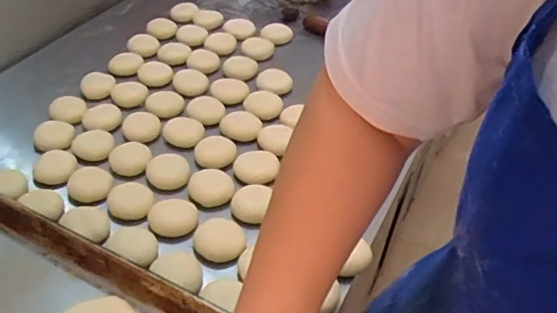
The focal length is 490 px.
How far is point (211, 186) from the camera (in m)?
0.708
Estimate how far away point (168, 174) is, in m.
0.757
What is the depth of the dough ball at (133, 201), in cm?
70.9
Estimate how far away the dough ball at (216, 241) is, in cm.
64.3
